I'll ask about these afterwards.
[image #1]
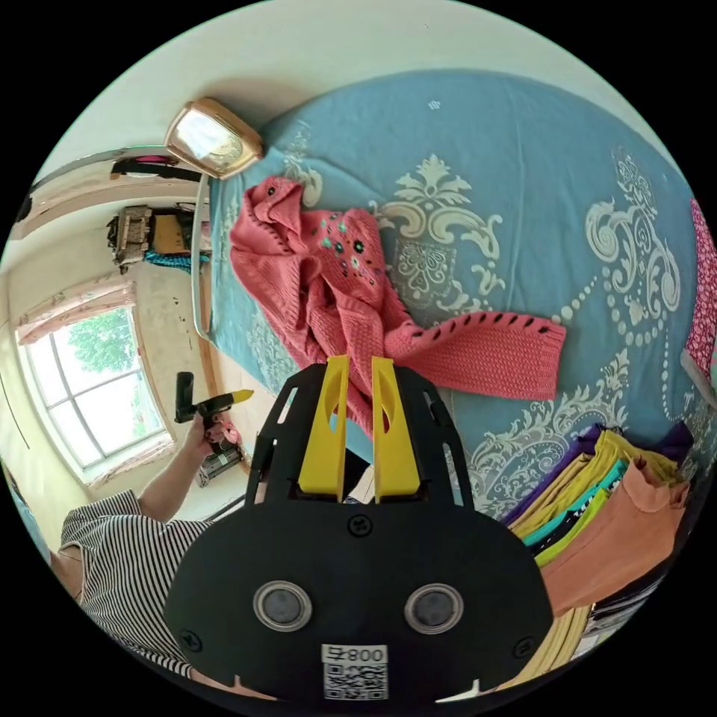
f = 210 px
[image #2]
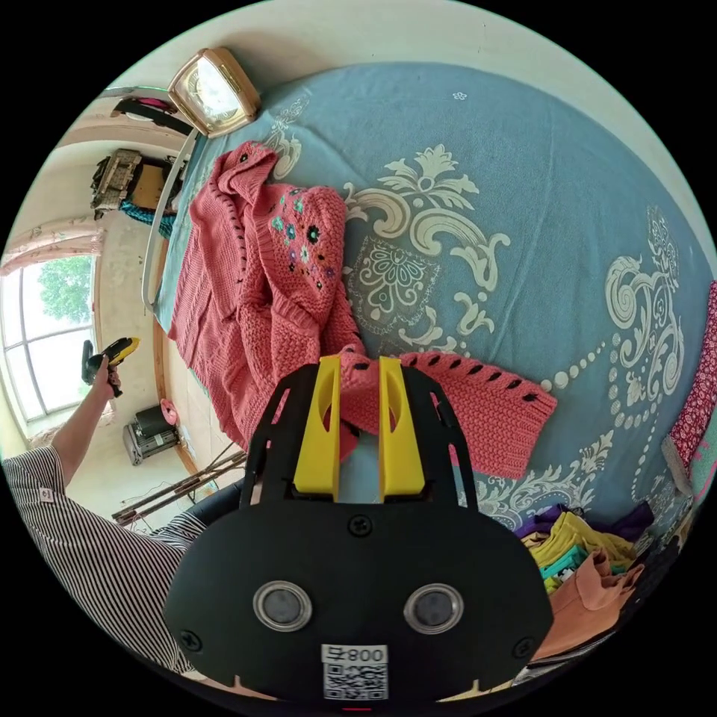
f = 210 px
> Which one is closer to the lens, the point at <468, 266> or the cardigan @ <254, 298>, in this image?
The point at <468, 266>.
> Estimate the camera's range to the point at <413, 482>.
2.4in.
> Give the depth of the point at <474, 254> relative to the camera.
7.1in.
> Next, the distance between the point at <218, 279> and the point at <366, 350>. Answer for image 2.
13.6in.
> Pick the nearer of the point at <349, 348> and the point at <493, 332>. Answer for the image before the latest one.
The point at <493, 332>.
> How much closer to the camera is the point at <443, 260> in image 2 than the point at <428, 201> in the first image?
2.0in.
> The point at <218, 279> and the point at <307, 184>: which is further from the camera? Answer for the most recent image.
The point at <218, 279>.
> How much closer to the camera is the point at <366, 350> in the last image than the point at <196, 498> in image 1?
82.5in.
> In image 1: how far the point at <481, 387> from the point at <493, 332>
3.2in.
